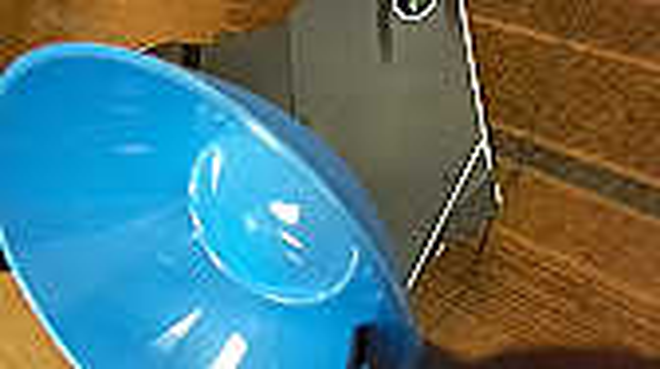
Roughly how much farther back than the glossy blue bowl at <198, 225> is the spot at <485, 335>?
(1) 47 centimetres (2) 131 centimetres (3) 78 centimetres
(1) 47 centimetres
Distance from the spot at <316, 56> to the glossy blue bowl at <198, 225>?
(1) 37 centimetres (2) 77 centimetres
(1) 37 centimetres
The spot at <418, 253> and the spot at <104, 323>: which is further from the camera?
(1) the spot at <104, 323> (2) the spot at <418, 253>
(2) the spot at <418, 253>
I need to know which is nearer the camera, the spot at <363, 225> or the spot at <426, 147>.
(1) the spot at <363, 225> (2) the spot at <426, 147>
(1) the spot at <363, 225>
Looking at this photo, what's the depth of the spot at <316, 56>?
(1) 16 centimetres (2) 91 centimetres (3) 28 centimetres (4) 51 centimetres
(4) 51 centimetres
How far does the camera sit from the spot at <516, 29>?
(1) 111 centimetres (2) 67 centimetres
(2) 67 centimetres
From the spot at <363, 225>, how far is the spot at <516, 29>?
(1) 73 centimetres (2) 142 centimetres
(1) 73 centimetres
